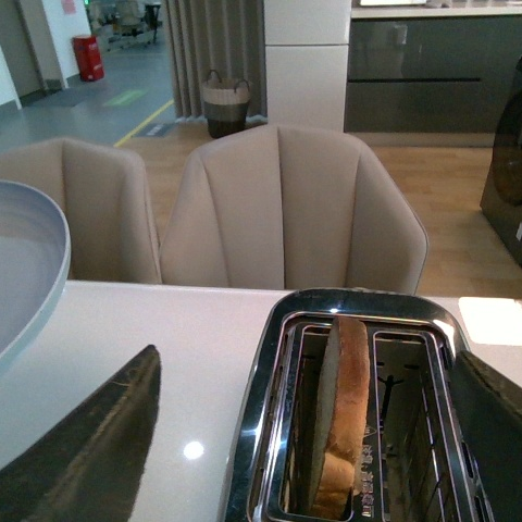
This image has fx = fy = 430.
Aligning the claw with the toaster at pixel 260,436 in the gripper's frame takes 0.5 in to the left and 5.7 in down.
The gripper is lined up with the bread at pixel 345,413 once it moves 1.2 in to the right and 4.2 in down.
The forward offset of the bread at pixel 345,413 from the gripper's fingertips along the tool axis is 3.1 in.
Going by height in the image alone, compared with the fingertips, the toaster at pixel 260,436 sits lower.
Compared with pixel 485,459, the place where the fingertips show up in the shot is higher.
